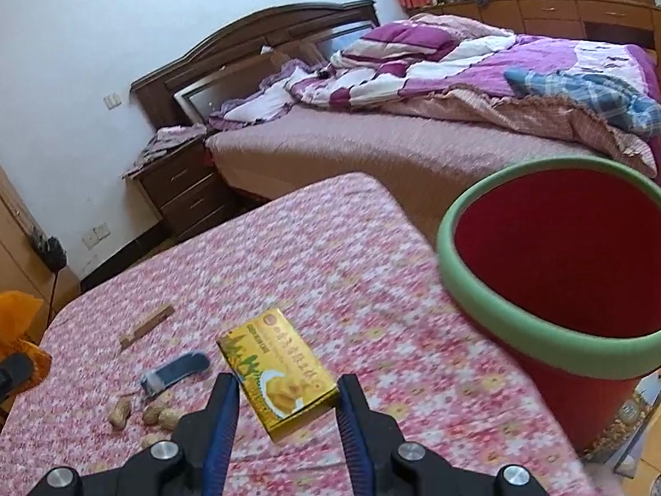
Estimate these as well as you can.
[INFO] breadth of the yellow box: 2.6 cm.
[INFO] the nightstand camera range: 183.8 cm.
